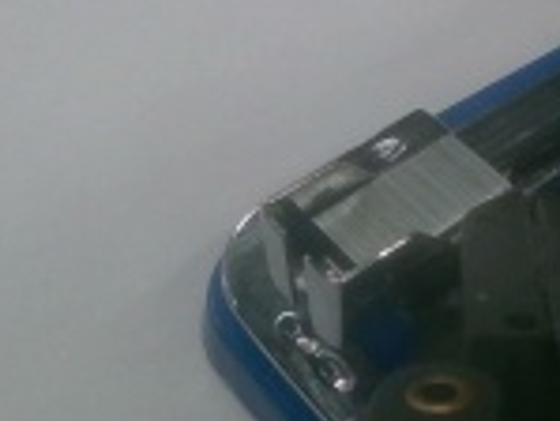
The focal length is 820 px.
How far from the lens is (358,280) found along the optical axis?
96mm

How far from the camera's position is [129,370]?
130mm

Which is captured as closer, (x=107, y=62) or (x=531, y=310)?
(x=531, y=310)

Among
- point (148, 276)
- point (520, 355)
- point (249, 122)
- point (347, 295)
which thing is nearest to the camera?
point (520, 355)

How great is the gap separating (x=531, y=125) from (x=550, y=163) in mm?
12

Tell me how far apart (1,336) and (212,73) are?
65 mm

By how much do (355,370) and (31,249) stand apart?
0.075 meters

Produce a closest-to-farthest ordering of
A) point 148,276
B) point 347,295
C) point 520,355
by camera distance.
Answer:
point 520,355 < point 347,295 < point 148,276

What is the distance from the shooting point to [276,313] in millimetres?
112

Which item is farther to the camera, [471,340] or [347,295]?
[347,295]

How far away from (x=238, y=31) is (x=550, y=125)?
86mm

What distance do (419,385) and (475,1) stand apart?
0.419ft

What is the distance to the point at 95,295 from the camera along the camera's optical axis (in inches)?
5.49

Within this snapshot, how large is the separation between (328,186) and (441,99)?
0.063 m

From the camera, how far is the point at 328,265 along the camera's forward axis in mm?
98

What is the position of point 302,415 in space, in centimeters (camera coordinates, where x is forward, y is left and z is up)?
(11.0, -0.3, -2.7)

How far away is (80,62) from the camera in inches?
6.92

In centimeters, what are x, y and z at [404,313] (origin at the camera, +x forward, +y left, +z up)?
(8.7, -1.4, -1.1)

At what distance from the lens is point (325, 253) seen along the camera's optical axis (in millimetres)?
99

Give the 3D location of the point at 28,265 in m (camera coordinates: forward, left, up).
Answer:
(0.145, 0.040, -0.009)

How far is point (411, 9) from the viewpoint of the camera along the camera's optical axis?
0.581 ft

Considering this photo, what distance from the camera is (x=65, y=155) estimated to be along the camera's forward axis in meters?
0.159

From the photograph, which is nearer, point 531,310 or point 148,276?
point 531,310
